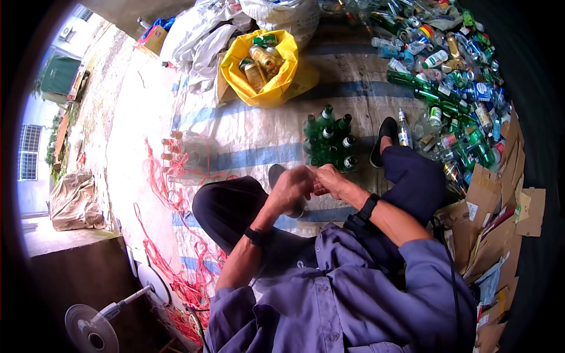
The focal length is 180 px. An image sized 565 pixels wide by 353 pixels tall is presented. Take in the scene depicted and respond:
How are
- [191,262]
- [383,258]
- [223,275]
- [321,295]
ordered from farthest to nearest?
[191,262], [383,258], [223,275], [321,295]

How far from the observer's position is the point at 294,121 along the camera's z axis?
0.83 meters

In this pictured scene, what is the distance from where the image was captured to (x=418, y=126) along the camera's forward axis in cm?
66.7

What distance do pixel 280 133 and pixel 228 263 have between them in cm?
64.2

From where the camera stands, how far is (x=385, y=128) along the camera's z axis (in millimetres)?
742

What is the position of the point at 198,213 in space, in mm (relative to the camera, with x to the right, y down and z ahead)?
(-236, 90, 392)

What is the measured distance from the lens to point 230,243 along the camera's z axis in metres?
0.39

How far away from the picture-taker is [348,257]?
15.24 inches

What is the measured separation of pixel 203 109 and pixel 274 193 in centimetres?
82.1

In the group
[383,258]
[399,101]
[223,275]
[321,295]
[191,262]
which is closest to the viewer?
[321,295]

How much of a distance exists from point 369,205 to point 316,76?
2.250 feet

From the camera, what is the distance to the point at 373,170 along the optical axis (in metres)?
0.79

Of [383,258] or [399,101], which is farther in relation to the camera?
[399,101]

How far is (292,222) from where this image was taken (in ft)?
2.70

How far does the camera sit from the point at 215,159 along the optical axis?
87.4 centimetres

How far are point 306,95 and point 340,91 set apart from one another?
17.1cm

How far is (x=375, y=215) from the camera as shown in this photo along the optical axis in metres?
0.37

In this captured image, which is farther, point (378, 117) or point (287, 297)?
point (378, 117)

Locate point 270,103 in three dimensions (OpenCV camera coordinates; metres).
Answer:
(-0.095, -0.287, 0.668)

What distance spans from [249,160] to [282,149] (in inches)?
6.76

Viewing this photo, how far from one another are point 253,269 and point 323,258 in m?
0.16

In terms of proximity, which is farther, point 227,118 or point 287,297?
point 227,118

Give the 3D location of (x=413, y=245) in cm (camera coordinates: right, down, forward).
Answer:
(22.3, 13.0, 27.0)
